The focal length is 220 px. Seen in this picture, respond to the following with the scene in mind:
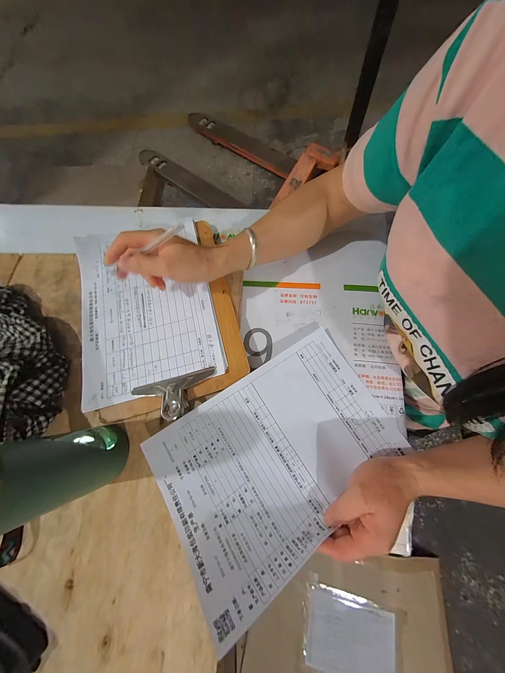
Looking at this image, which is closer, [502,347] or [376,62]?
[502,347]

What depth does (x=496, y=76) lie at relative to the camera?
12.6cm

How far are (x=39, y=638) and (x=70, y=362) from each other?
311mm

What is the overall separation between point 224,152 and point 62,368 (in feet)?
6.833

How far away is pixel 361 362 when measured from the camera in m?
0.318

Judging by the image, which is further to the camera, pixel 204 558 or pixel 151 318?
pixel 151 318

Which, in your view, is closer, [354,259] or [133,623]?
[133,623]

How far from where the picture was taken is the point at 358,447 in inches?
11.44

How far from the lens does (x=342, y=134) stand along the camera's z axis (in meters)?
1.744

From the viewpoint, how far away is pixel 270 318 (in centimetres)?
35.0

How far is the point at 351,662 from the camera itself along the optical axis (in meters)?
0.793

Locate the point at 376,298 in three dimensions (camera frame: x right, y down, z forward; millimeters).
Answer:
(197, -60, 342)

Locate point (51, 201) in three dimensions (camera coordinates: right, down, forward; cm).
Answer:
(-153.4, -103.2, 164.9)

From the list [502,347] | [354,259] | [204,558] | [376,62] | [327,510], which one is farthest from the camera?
[376,62]

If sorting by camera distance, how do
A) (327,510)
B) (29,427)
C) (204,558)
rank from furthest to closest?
1. (29,427)
2. (327,510)
3. (204,558)

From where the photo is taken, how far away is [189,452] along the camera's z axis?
0.276 meters

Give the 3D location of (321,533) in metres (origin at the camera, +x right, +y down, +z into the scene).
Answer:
(0.076, 0.218, 0.239)

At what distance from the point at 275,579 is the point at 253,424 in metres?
0.144

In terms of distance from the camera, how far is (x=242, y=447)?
283mm

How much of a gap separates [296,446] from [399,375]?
0.588 ft

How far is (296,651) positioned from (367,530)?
1205mm

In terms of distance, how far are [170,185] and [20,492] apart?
2047mm

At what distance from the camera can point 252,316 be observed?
354 millimetres
